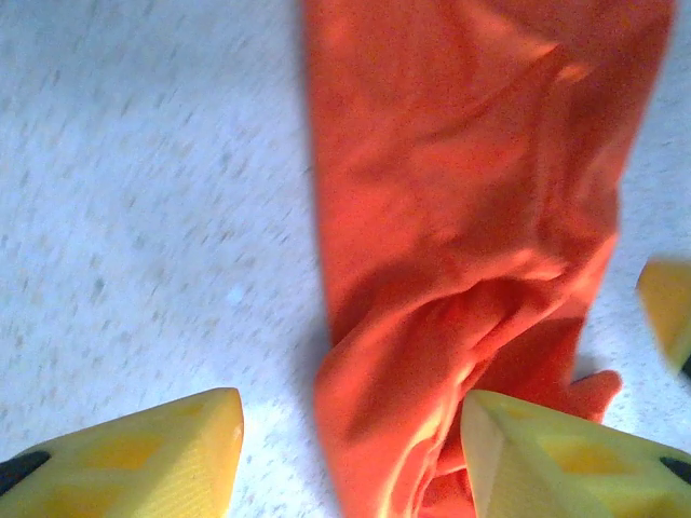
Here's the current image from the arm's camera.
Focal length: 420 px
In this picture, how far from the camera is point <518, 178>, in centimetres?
25.0 cm or so.
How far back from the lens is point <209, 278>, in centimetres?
Estimated at 21.6 cm.
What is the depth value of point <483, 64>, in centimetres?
It's 23.8 cm away.
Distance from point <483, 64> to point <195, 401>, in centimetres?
Estimated: 23.5 cm.
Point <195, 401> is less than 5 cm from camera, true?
no
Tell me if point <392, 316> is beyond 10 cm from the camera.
yes
